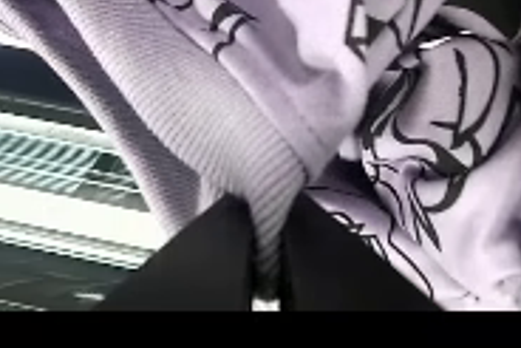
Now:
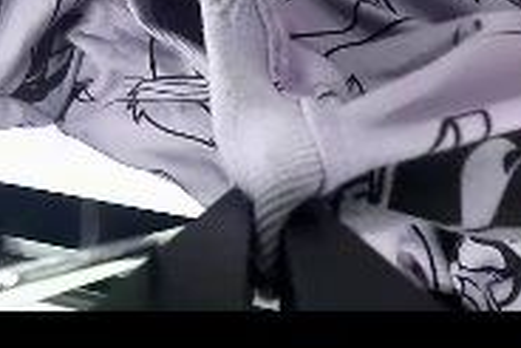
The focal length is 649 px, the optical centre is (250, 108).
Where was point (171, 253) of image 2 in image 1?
on the gripper
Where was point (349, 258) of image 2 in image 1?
on the gripper
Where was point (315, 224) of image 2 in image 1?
on the gripper
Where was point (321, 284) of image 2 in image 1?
on the gripper
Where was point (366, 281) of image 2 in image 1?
on the gripper
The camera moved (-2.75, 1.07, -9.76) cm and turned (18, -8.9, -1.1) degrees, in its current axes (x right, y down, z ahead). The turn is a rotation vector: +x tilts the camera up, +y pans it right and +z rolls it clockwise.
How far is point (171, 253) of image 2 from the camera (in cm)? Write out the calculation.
In image 1: it moves with the camera, so can't triangulate
Depth ≈ 11.8 cm
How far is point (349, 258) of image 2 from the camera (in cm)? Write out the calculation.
In image 1: it moves with the camera, so can't triangulate
Depth ≈ 11.6 cm
